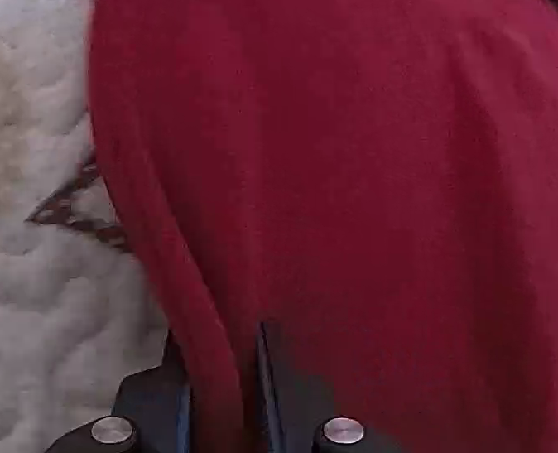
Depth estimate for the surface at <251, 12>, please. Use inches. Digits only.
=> 6.4
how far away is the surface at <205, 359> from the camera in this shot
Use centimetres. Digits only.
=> 10.0
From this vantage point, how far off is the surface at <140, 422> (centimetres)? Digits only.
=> 8.2
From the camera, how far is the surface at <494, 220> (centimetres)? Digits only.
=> 18.4
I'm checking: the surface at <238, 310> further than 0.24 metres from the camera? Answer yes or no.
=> No
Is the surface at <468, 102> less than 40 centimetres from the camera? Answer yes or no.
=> Yes
